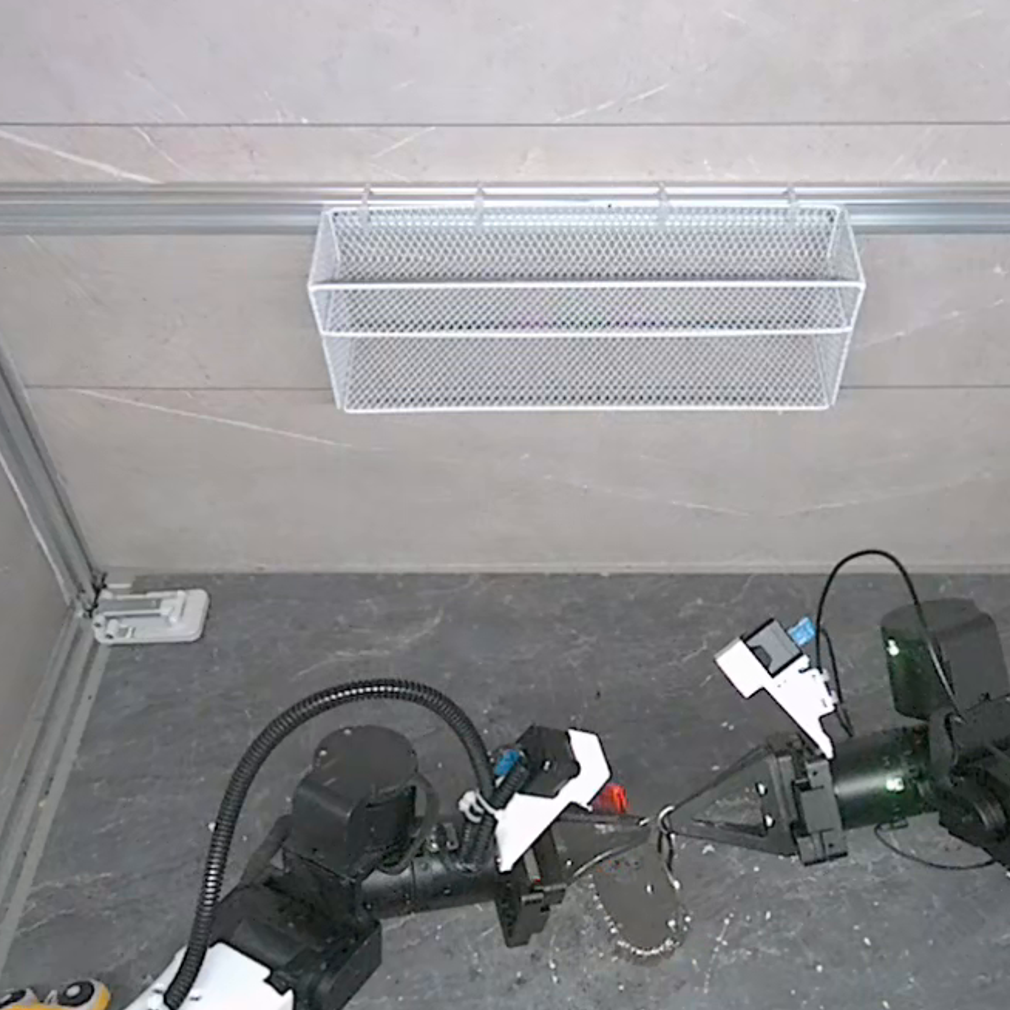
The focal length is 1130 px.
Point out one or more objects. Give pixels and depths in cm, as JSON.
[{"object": "white wire mesh basket", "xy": [768, 326], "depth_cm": 89.9}]
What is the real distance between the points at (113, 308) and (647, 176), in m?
0.495
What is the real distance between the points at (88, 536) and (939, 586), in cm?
93.4
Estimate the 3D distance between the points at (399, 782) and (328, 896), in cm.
8.1
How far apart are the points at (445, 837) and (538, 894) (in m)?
0.064
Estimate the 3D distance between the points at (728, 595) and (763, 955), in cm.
42.6
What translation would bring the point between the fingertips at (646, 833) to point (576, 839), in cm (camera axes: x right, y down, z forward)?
-4.5, -0.3, -4.5
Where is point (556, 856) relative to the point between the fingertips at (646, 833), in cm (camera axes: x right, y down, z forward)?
-5.7, 0.6, -5.7
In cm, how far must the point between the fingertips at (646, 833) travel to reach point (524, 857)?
10.3
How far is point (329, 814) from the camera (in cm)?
58.5
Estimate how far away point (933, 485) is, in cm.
118.8
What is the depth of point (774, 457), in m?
1.158
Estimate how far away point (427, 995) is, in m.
0.929
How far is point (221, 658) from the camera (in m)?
1.163
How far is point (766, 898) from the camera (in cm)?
98.7
